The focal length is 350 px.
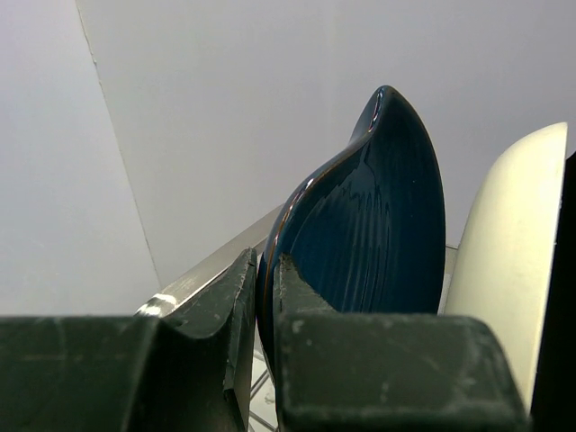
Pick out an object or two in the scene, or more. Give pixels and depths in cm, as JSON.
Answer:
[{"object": "dark blue plate", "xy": [370, 235], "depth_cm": 18.3}, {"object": "cream plate", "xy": [513, 252], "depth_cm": 9.5}]

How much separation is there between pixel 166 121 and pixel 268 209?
20.3 centimetres

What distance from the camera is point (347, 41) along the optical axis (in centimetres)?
35.8

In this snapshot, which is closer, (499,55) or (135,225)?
(499,55)

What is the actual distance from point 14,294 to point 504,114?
2.144 feet

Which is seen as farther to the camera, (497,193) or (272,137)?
(272,137)

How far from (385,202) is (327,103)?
244mm

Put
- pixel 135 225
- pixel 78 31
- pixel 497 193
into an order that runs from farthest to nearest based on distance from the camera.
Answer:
1. pixel 135 225
2. pixel 78 31
3. pixel 497 193

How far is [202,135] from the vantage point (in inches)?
19.92

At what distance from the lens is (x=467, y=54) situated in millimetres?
314

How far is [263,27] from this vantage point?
393mm

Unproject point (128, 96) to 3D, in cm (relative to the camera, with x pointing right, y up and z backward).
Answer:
(-23.5, 18.8, -53.8)

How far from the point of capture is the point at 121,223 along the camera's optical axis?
2.098 ft

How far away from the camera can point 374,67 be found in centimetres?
35.7

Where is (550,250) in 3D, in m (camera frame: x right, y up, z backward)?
(0.070, -0.008, -0.090)

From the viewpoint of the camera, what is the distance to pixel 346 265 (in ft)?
0.577

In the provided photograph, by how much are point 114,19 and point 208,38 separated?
159mm

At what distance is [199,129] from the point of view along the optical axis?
503 mm
